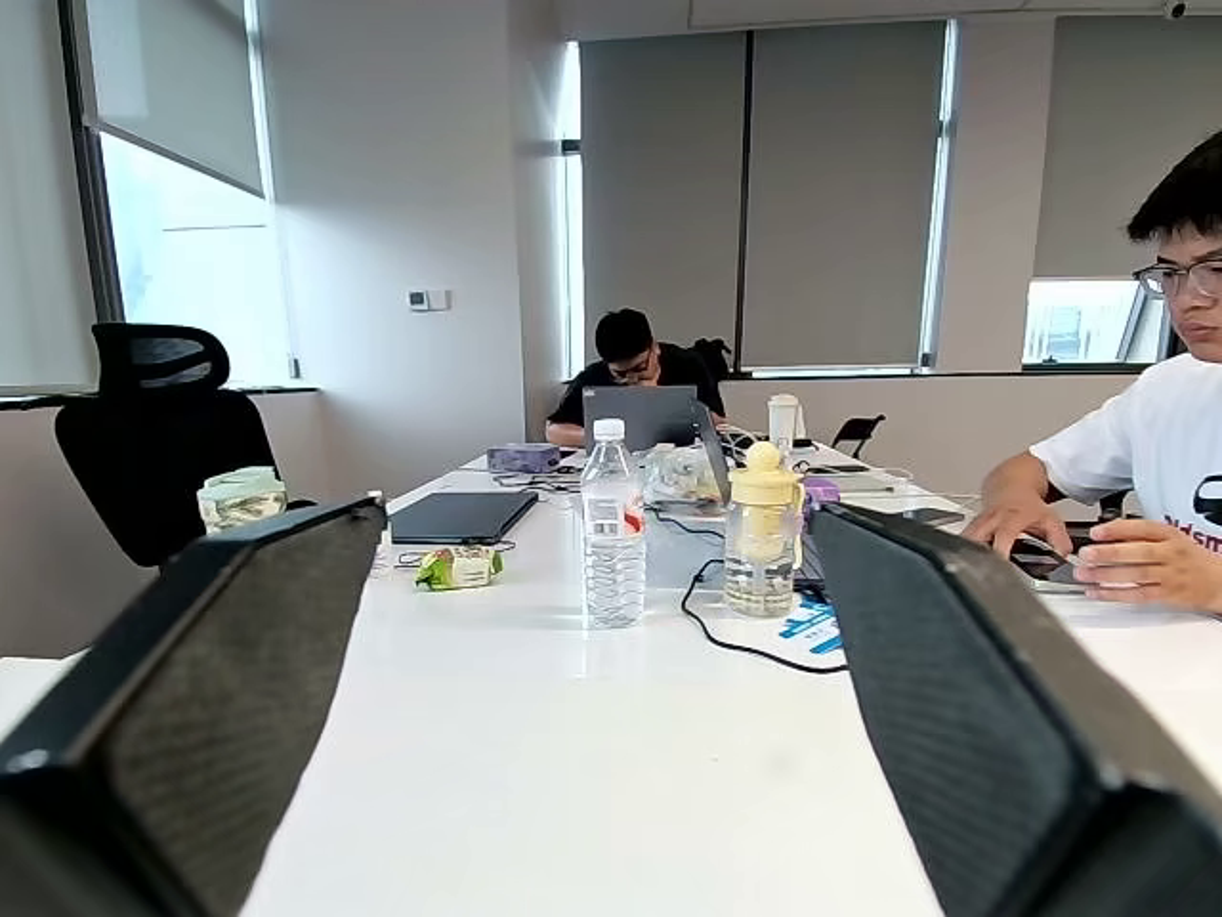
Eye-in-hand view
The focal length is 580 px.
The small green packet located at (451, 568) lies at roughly 75.3 cm from the camera.
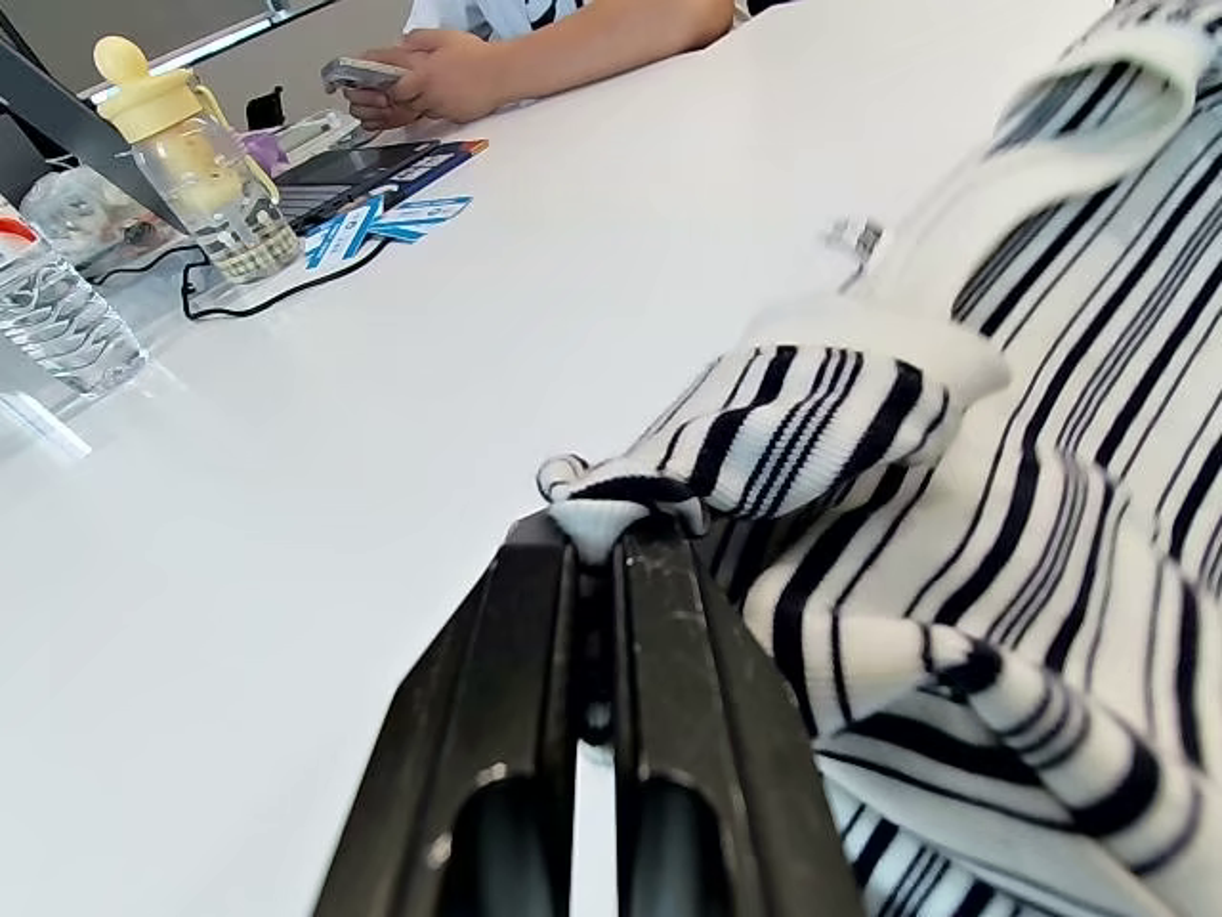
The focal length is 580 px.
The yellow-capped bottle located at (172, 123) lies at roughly 46.3 cm from the camera.
